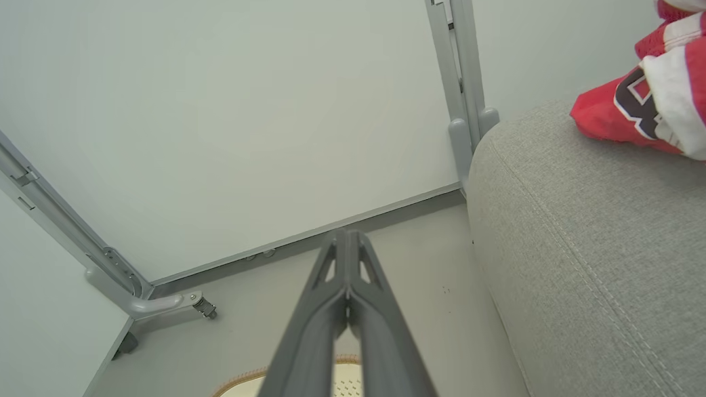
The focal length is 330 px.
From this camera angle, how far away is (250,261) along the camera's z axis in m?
1.006

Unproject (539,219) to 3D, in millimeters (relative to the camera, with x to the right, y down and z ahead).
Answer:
(174, 20, 317)

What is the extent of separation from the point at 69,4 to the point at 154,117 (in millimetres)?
244

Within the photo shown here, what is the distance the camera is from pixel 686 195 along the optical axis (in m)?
0.242

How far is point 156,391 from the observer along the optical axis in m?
0.721

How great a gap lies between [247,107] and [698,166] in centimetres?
68.9

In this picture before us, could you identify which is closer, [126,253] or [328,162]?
[328,162]

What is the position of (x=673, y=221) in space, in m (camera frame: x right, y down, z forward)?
(0.222, 0.016, 0.234)

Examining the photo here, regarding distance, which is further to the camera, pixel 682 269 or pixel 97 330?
pixel 97 330

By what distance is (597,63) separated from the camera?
69.5 cm

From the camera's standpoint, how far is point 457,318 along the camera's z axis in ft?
2.028

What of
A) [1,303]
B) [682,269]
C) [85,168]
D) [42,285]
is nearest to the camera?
[682,269]

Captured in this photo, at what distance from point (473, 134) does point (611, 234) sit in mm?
540

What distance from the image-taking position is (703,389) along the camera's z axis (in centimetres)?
17.0

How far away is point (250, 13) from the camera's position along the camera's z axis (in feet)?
2.040

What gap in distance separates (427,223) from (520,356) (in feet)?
1.594

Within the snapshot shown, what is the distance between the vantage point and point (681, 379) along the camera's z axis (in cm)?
17.9

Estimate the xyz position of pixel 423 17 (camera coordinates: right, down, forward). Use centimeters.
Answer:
(13.3, -34.0, 64.4)

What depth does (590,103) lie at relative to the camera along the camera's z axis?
0.314 metres

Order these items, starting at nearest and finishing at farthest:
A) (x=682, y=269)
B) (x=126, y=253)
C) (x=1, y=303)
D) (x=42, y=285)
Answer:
(x=682, y=269)
(x=1, y=303)
(x=42, y=285)
(x=126, y=253)

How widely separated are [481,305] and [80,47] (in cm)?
92.5

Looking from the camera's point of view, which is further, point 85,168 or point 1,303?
point 85,168

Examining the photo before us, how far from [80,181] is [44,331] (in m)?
0.354
